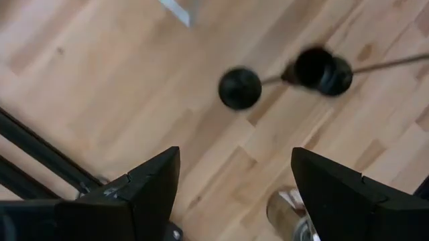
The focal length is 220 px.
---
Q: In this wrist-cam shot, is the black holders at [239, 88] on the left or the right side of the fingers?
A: right
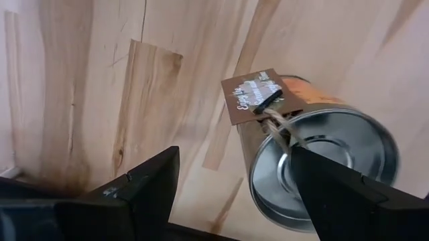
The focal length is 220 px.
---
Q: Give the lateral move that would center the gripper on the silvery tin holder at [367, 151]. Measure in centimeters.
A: right by 6.9 cm
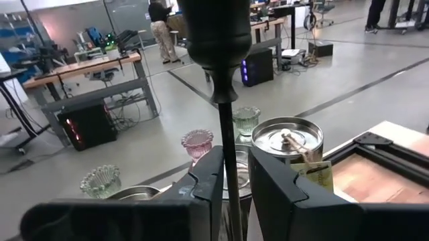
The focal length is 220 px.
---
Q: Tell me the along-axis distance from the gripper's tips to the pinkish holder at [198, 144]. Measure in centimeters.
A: 13.6 cm
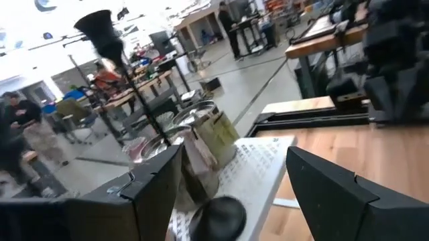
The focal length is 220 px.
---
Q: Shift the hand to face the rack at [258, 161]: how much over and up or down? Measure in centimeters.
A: right by 5.6 cm; down by 12.1 cm
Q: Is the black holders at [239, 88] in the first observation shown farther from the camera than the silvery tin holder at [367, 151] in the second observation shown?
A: yes
